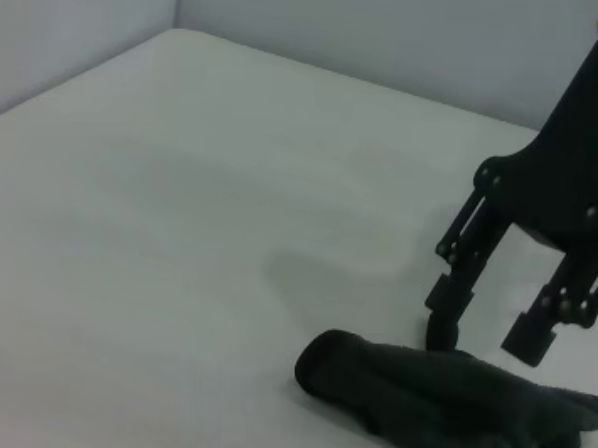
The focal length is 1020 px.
**Of the two, the surface at x=357, y=428 and the surface at x=106, y=59, which is closest to the camera? Return JSON.**
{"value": "surface at x=357, y=428"}

**How much is the distance from the surface at x=383, y=396 to the surface at x=106, y=59? [centimetres] Return JSON.**
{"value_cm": 48.2}

**What is the distance between the camera and the surface at x=117, y=371? [centimetres] Return JSON.**
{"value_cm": 49.3}

**Estimate depth: the surface at x=19, y=428. [centimetres] Return JSON.**
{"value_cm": 44.4}

**If you measured straight from the surface at x=117, y=371 to the surface at x=484, y=438 with a ruler, what would you get? [centimetres] Return JSON.**
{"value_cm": 17.7}

**Report the depth value at the surface at x=213, y=231. [centimetres] Return JSON.**
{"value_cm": 63.8}

